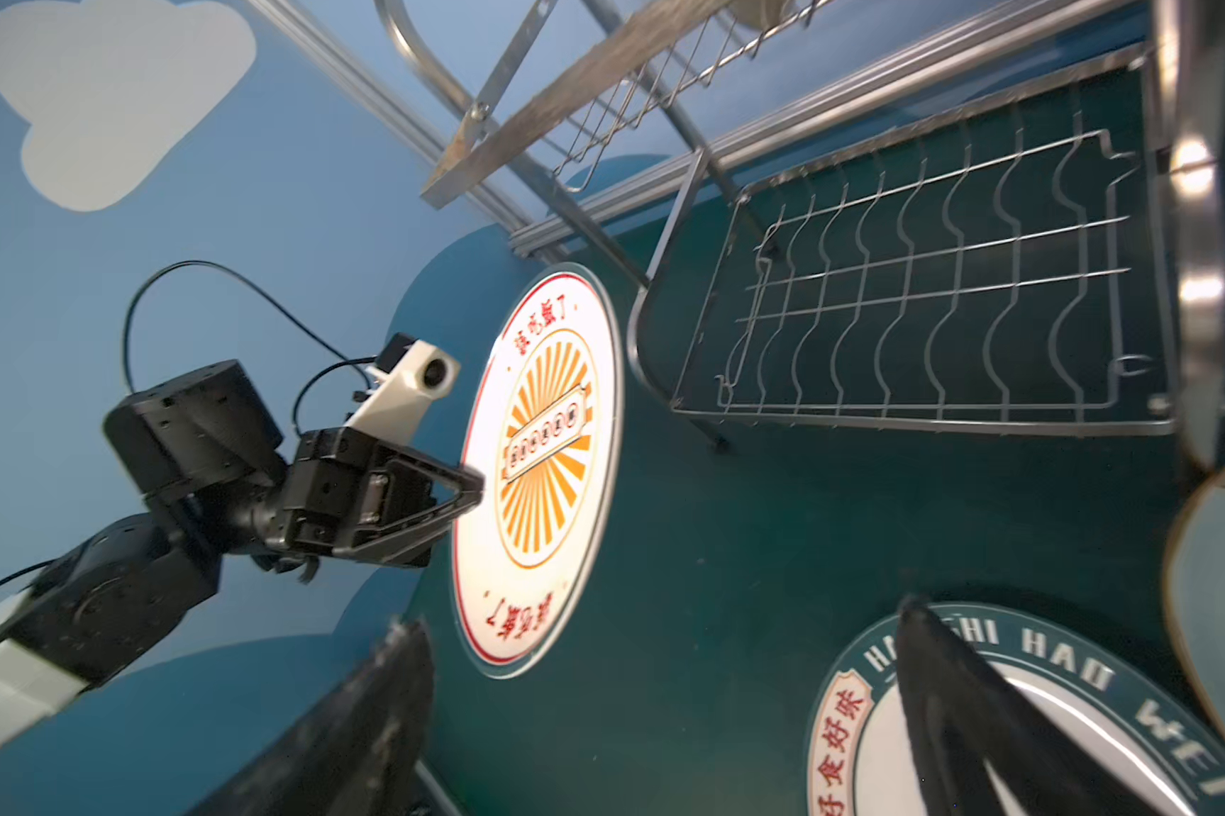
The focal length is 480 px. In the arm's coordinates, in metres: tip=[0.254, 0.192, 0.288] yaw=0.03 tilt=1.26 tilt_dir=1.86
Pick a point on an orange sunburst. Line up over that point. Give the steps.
Orange sunburst: pixel (539, 473)
Where the gripper would land: (973, 760)
Gap right in the image ~ -0.109 m
Gap up in the image ~ 0.099 m
Image right, in the arm's axes = (cos(yaw), sin(yaw)) = (cos(0.03), sin(0.03)) = (1.000, 0.030)
Image up, in the arm's axes = (-sin(yaw), cos(yaw)) = (-0.030, 1.000)
Move = gap right * image right + gap up * image up = -0.109 * (1.000, 0.030) + 0.099 * (-0.030, 1.000) = (-0.112, 0.096) m
Target = tip + move = (0.254, 0.192) + (-0.112, 0.096) = (0.142, 0.288) m
Length of the move = sqrt((-0.112)**2 + 0.096**2) = 0.148 m
Lined up before moving (within 0.02 m)? 0.148 >= 0.02, so no
